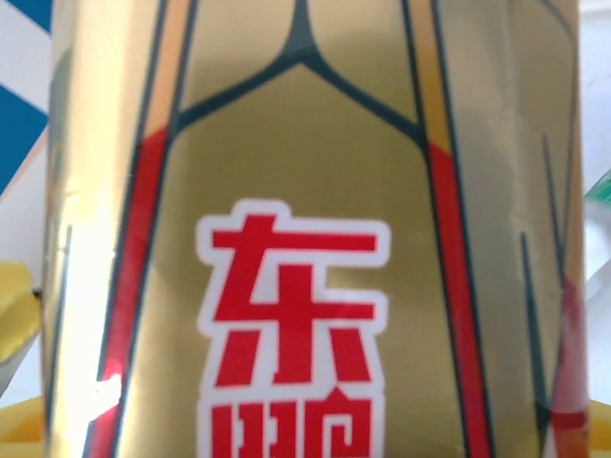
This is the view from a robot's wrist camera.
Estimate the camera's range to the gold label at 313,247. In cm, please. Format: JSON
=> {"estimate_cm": 5.7}
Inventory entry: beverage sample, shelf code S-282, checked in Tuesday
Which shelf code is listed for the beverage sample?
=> S-282
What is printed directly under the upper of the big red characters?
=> another red character, partly cut off
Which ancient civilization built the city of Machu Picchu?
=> Machu Picchu was built by the Inca.
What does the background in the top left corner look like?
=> blue and white areas with diagonal edges
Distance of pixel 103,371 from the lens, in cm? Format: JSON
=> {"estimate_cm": 5.4}
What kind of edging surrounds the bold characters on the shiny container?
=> a white outline
